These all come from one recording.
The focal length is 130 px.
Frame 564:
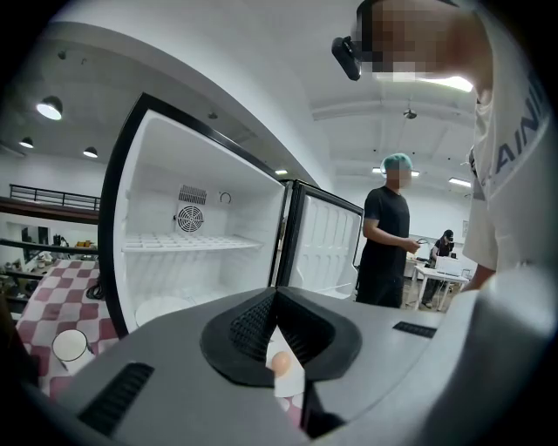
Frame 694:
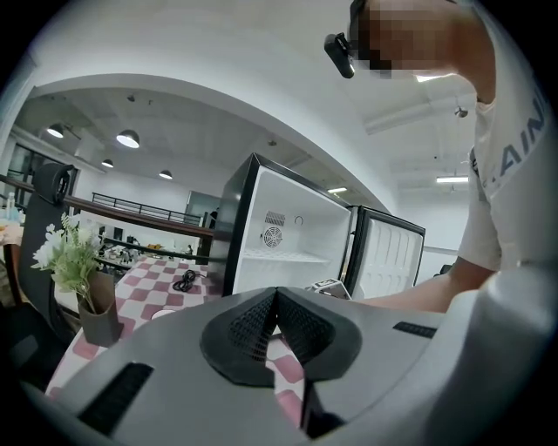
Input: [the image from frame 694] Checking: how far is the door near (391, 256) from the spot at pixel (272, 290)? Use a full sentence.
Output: The door near (391, 256) and the spot at pixel (272, 290) sit about 56.4 centimeters from each other.
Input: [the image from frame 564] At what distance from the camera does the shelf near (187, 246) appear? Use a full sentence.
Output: Along the camera's viewing axis, the shelf near (187, 246) is 23.3 centimeters out.
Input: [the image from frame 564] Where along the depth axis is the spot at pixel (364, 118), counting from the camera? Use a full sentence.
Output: The z-distance from the camera to the spot at pixel (364, 118) is 187.4 centimeters.
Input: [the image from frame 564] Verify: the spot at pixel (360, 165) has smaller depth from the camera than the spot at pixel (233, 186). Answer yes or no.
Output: no
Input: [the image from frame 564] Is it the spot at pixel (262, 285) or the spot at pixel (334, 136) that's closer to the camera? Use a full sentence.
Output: The nearer to the camera, of the spot at pixel (262, 285) and the spot at pixel (334, 136), is the spot at pixel (262, 285).
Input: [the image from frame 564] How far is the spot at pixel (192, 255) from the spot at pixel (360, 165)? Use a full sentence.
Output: Between the spot at pixel (192, 255) and the spot at pixel (360, 165), the distance is 445.8 centimeters.
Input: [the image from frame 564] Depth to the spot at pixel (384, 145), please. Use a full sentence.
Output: The z-distance from the camera to the spot at pixel (384, 145) is 236.7 centimeters.
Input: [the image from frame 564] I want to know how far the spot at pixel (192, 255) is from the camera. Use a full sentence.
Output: The distance between the lens and the spot at pixel (192, 255) is 39.1 centimeters.
